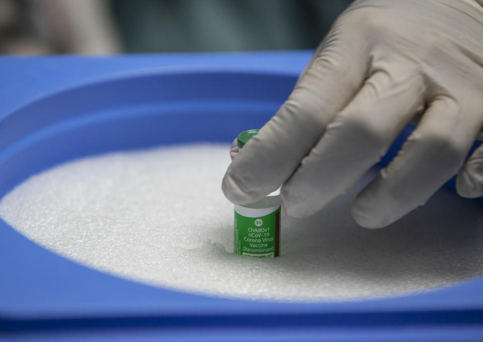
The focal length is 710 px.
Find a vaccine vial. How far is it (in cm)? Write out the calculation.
Location: (257, 221)
Endpoints: (249, 130), (260, 257)
Span in the image = √((260 − 249)² + (257 − 130)²) = 127 px
Actual span ≈ 4.9 cm
Depth = focal length × actual span / span in the image = 710 × 4.9 / 127 = 27.4 cm
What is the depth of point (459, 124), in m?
0.245
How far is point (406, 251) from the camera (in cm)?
28.1
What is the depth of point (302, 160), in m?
0.253
